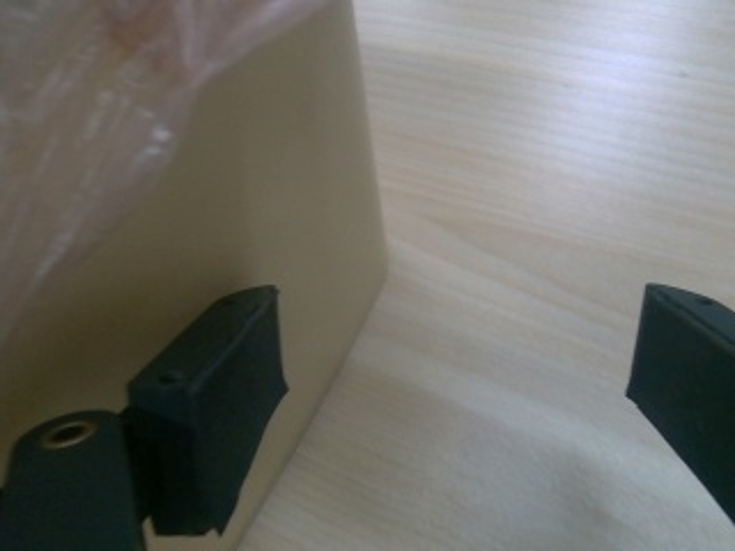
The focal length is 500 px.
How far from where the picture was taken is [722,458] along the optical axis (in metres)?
0.07

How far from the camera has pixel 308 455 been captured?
14.3 centimetres

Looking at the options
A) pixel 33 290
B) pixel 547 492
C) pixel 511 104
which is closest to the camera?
pixel 33 290

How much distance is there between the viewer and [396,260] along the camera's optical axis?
0.581 feet

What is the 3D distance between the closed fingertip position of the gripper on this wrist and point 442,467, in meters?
0.05

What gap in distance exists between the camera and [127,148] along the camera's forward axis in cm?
7.5

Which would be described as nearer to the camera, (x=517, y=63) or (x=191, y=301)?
(x=191, y=301)

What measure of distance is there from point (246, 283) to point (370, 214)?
6.8 cm

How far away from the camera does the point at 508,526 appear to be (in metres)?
0.12

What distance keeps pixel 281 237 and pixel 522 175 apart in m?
0.12

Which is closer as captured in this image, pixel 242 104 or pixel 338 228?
pixel 242 104

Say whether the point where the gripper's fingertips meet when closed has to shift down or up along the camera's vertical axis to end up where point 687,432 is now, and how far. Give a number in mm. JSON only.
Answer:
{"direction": "down", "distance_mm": 19}

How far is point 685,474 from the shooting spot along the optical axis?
122 mm

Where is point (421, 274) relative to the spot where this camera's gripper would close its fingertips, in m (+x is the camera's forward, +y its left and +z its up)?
(0.061, 0.000, 0.007)

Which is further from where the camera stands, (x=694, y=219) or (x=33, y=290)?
(x=694, y=219)

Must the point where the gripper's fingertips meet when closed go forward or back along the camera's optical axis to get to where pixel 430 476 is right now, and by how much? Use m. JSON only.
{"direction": "forward", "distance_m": 0.023}

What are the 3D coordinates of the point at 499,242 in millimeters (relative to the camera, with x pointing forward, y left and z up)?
(174, -47, 12)

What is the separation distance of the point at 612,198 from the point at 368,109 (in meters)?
0.11

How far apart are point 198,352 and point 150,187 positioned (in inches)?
0.99

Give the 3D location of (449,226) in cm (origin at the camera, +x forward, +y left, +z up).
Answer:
(18.2, -3.0, 1.8)

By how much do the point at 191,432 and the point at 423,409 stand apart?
0.295 feet

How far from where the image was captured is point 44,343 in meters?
0.07

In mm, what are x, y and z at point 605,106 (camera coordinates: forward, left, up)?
(206, -102, 73)

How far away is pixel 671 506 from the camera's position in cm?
11.9

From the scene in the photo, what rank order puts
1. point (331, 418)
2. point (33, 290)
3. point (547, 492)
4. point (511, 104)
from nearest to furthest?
point (33, 290), point (547, 492), point (331, 418), point (511, 104)

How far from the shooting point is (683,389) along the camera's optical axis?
0.08 meters

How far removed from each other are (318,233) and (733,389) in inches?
3.31
